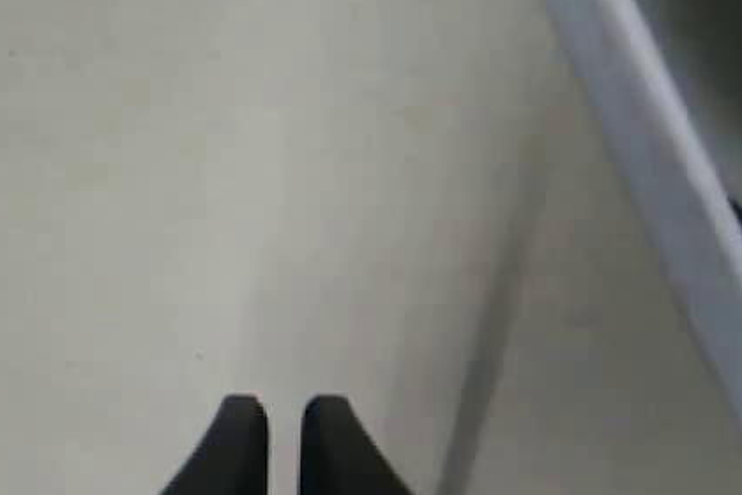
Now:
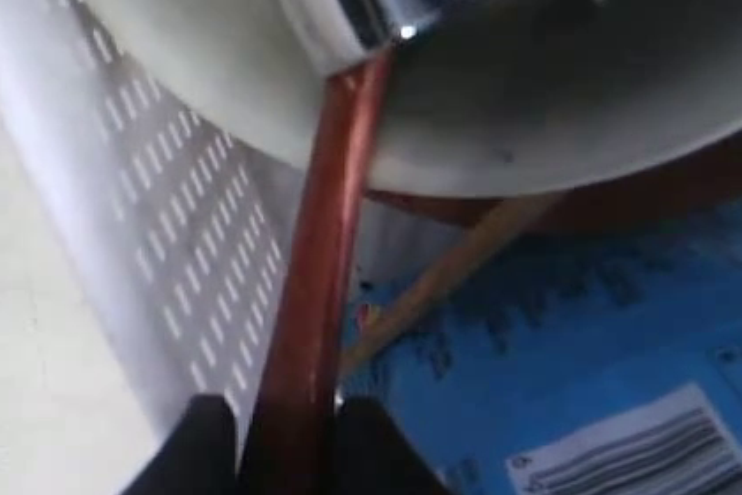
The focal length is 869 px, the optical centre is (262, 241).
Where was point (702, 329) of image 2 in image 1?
out of view
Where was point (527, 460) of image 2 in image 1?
out of view
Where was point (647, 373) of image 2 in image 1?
out of view
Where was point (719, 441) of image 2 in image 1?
out of view
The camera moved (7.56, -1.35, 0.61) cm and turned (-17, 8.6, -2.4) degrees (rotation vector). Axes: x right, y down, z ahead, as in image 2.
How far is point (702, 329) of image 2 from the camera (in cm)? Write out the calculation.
In image 1: out of view, so can't triangulate
Depth ~ 12.6 cm
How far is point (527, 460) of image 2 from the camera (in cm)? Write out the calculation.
In image 1: out of view, so can't triangulate
Depth ~ 12.4 cm
